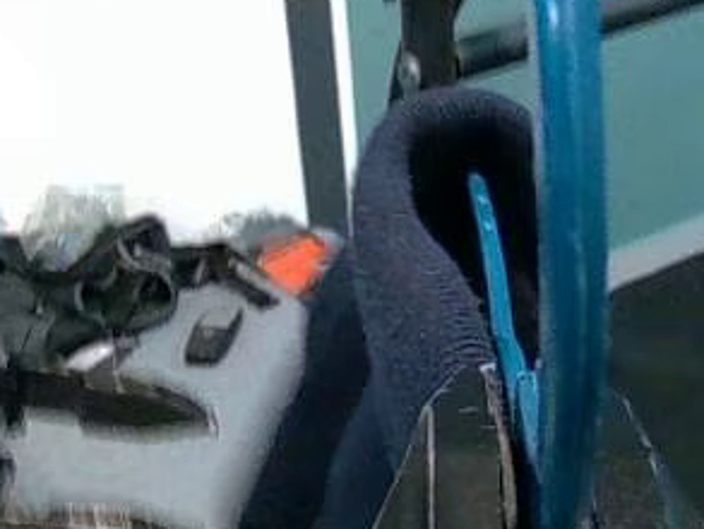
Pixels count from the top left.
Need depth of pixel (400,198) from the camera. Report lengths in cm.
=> Approximately 12.8 cm
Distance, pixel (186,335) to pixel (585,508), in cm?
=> Approximately 99.2 cm
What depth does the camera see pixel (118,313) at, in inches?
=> Approximately 41.0 in
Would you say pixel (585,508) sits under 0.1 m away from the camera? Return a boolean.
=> True
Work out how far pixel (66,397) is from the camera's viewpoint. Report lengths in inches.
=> Approximately 13.6 in
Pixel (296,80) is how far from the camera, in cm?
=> Approximately 120.7 cm
